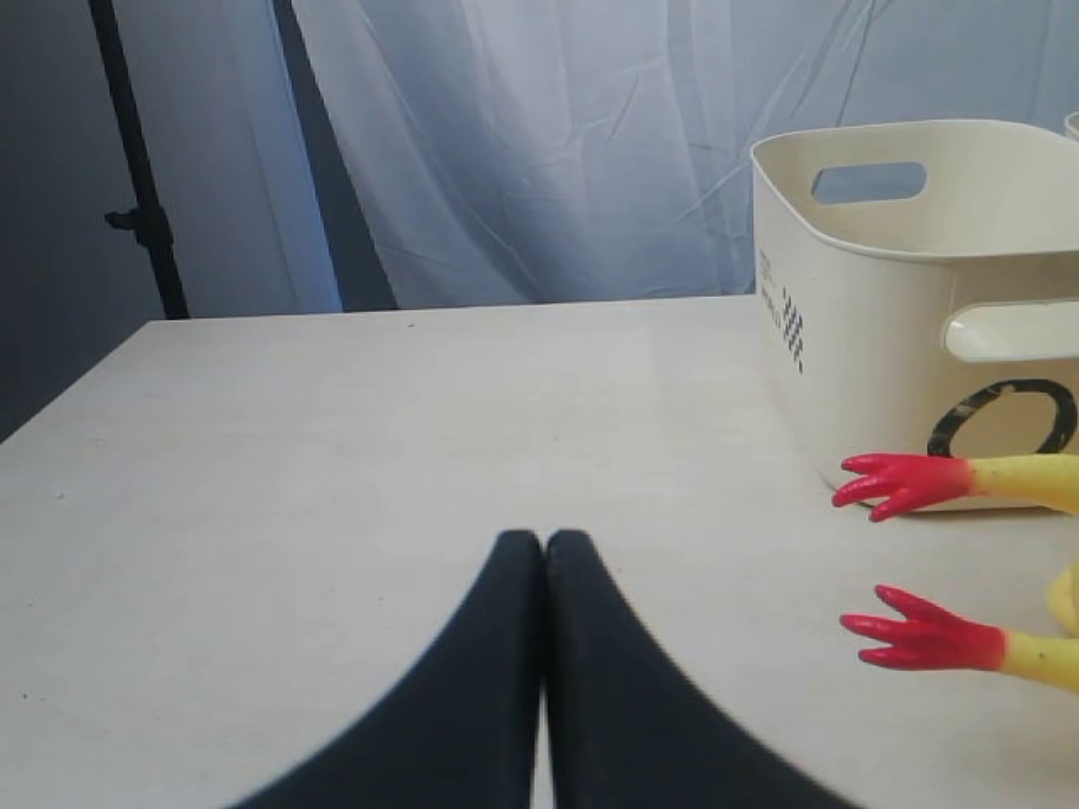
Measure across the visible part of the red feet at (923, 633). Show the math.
Physical span ≈ 2.1 cm
Edges: (911, 670), (933, 604)
Apparent span = √((933 − 911)² + (670 − 604)²) = 70 px
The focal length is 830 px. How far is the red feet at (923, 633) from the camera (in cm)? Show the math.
Depth = focal length × physical span / apparent span = 830 × 2.1 / 70 = 24.9 cm
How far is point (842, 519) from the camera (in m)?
0.425
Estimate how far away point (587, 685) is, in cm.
7.7
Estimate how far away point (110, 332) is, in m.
1.043
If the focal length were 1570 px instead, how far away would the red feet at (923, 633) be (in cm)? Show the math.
Depth = focal length × physical span / apparent span = 1570 × 2.1 / 70 = 47.1 cm
